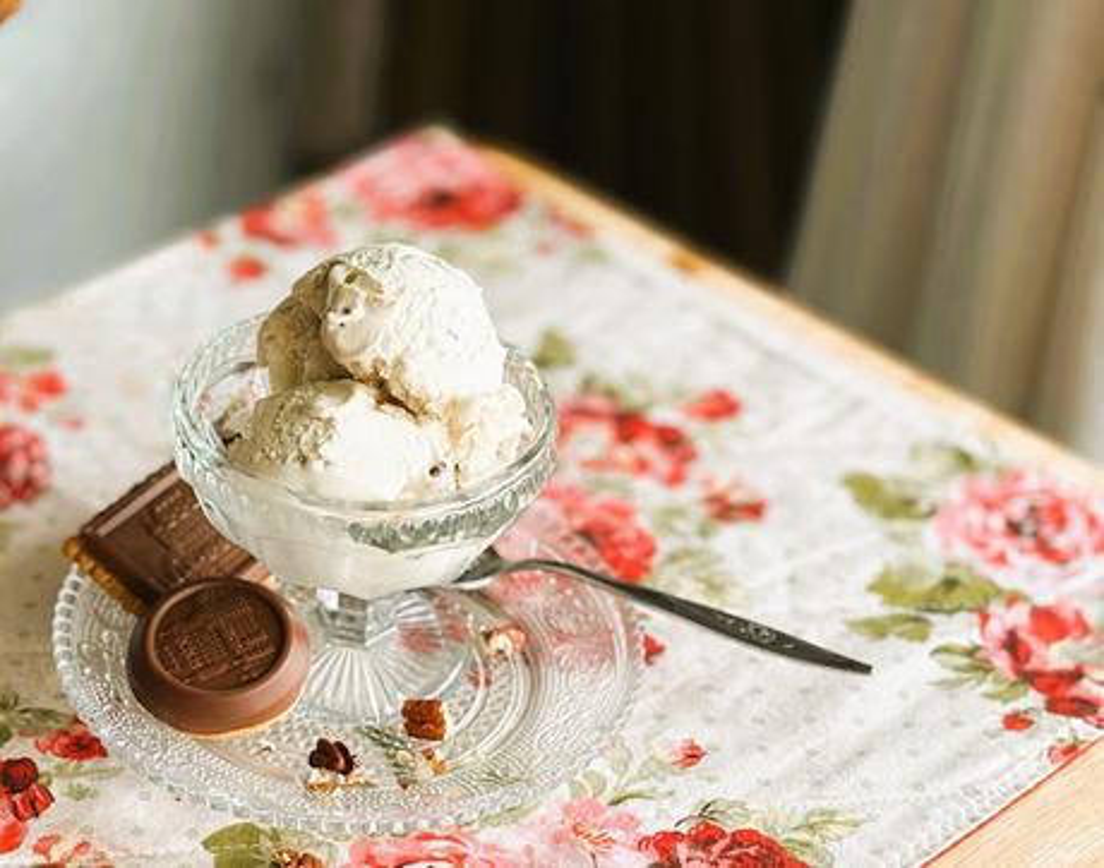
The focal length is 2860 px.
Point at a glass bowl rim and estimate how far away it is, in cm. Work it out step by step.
Position in the image: (356, 511)
Opposite edges: (174, 416), (534, 468)
Span in pixels = sqrt((534 - 174)^2 + (468 - 416)^2) = 364 px
Physical span ≈ 9.7 cm
Depth = focal length * physical span / span in pixels = 2860 * 9.7 / 364 = 76.2 cm
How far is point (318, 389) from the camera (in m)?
0.75
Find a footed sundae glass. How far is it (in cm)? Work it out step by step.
Position in the image: (356, 538)
Opposite edges: (178, 380), (471, 643)
Span in pixels = sqrt((471 - 178)^2 + (643 - 380)^2) = 394 px
Physical span ≈ 10.6 cm
Depth = focal length * physical span / span in pixels = 2860 * 10.6 / 394 = 76.9 cm
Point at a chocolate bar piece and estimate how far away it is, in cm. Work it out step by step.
Position in the image: (157, 543)
Opposite edges: (66, 543), (267, 571)
Span in pixels = sqrt((267 - 66)^2 + (571 - 543)^2) = 203 px
Physical span ≈ 5.8 cm
Depth = focal length * physical span / span in pixels = 2860 * 5.8 / 203 = 81.7 cm
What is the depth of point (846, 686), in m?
0.82
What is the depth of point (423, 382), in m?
0.74
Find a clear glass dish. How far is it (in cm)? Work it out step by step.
Position in the image: (486, 703)
Opposite edges: (102, 737), (639, 674)
Span in pixels = sqrt((639 - 102)^2 + (737 - 674)^2) = 541 px
Physical span ≈ 14.9 cm
Depth = focal length * physical span / span in pixels = 2860 * 14.9 / 541 = 78.8 cm
